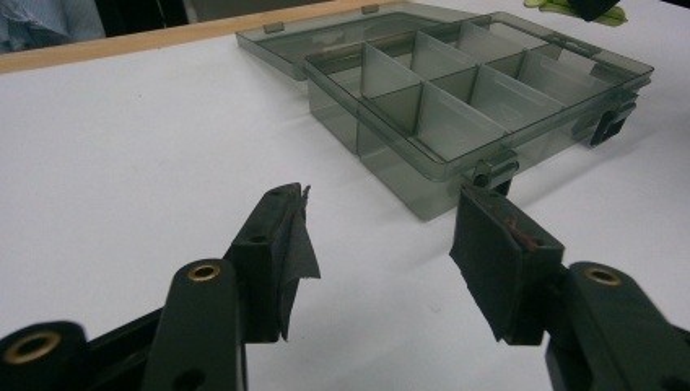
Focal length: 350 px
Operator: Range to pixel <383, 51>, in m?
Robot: 0.261 meters from the camera.
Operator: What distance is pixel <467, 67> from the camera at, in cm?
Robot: Maybe 24.1 centimeters.
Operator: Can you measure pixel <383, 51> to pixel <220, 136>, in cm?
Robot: I'd say 13.2 centimeters.
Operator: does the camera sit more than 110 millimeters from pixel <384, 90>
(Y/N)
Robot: Y.
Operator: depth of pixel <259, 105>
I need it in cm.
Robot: Close to 26.6 centimeters.
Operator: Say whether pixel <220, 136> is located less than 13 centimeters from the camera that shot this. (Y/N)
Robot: N.
